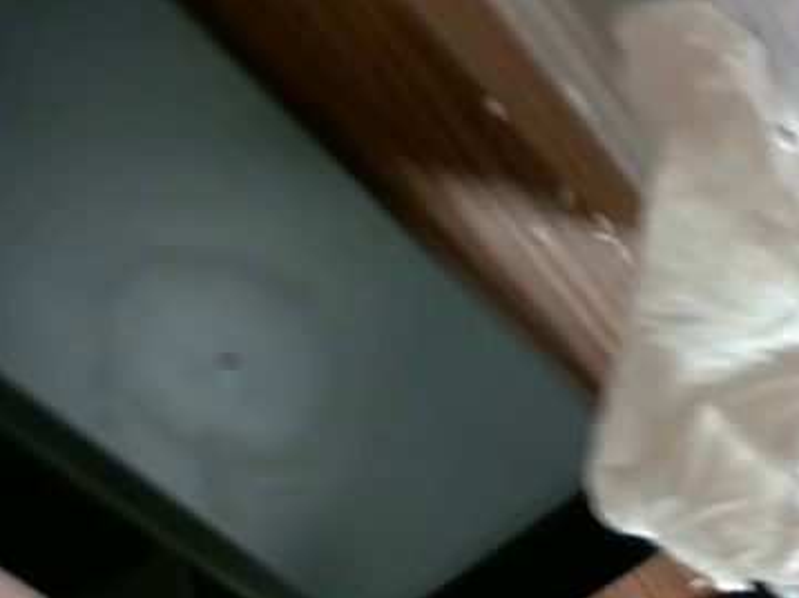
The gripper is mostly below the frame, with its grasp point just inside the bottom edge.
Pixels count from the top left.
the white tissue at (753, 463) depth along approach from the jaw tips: 2.7 cm
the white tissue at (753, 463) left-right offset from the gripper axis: right by 4.2 cm
